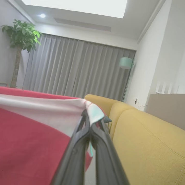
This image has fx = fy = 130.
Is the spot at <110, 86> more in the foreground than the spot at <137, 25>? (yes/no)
No.
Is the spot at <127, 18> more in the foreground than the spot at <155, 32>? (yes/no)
No.
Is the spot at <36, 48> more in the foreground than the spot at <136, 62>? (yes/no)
No.
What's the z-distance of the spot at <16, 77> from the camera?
3.22 meters.
